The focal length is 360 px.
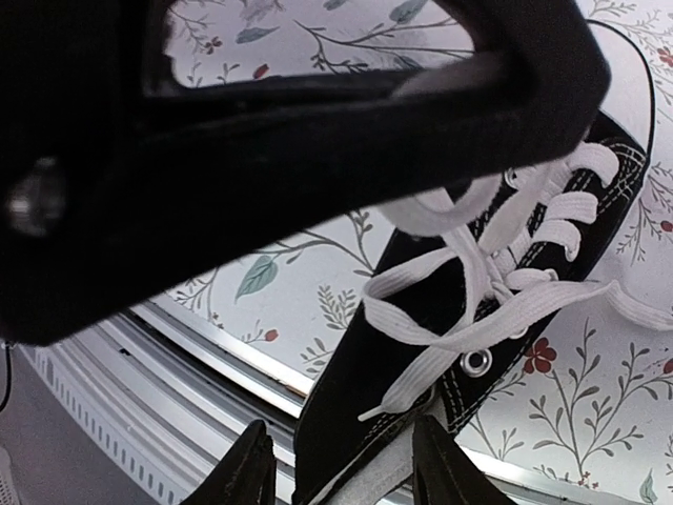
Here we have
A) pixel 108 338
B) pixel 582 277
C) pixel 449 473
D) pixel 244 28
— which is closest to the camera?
pixel 449 473

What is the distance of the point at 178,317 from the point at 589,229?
224mm

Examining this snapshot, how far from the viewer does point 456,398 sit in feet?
0.324

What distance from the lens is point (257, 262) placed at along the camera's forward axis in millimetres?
193

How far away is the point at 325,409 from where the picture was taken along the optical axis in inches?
5.46

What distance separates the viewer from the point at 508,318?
0.087m

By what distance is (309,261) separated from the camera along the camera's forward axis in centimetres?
18.3

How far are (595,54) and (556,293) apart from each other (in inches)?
2.97

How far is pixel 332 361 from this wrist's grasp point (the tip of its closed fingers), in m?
0.051

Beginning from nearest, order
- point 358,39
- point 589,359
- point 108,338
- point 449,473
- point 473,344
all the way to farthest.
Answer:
point 449,473, point 473,344, point 589,359, point 358,39, point 108,338

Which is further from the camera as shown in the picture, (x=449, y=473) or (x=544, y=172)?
(x=544, y=172)

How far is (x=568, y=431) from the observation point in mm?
137

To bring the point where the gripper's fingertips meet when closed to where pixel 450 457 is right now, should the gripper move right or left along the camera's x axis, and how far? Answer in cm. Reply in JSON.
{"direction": "right", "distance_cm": 2.4}

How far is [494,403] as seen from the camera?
15.0 cm

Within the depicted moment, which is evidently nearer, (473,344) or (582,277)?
(473,344)

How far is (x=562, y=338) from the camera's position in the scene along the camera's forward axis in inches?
5.58

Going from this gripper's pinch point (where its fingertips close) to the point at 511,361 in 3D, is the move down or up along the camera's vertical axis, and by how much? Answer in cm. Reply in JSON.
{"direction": "up", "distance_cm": 1.7}

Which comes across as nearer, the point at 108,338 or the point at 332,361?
the point at 332,361

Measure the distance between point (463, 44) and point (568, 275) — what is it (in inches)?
5.13

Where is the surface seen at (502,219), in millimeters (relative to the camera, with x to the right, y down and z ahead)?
(53, -10, 108)

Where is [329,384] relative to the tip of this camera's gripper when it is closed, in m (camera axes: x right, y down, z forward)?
(-0.005, 0.003, 0.047)

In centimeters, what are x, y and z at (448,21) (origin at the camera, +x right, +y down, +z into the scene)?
(6.0, -12.5, 16.3)

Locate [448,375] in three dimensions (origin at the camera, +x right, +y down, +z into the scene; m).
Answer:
(0.033, 0.037, 0.100)

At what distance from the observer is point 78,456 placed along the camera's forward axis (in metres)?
0.253

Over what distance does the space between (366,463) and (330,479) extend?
0.017 metres

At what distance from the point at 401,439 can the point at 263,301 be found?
0.105 meters

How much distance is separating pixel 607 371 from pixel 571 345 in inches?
1.02
